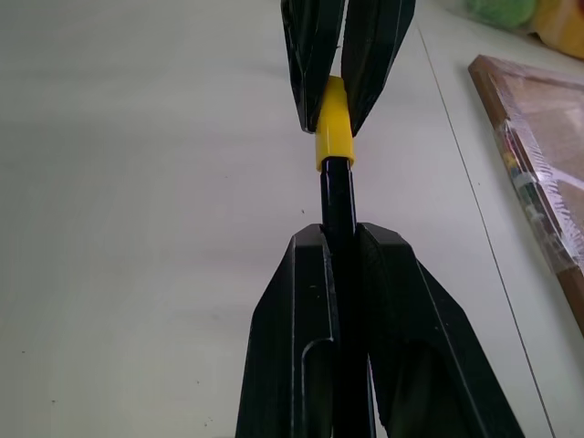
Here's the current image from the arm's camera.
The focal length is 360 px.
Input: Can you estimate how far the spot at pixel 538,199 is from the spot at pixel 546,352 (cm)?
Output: 12.4
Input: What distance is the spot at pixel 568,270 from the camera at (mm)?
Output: 269
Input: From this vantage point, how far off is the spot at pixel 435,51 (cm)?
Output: 39.2
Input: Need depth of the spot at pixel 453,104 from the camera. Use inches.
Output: 13.9
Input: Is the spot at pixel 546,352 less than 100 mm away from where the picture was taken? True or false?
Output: False
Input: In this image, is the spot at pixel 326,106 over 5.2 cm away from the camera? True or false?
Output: True
